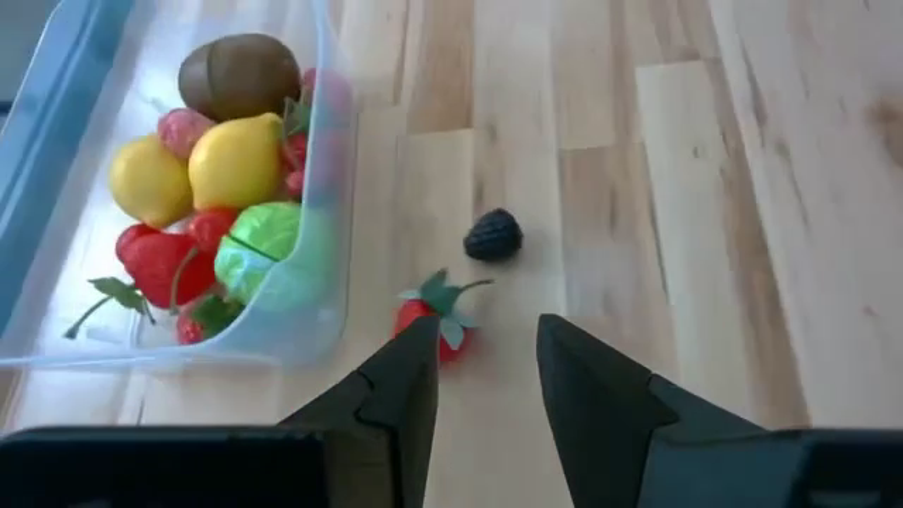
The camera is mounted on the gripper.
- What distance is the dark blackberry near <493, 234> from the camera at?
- I'd estimate 0.204 metres.
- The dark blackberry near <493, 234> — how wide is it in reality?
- Probably around 0.022 metres.
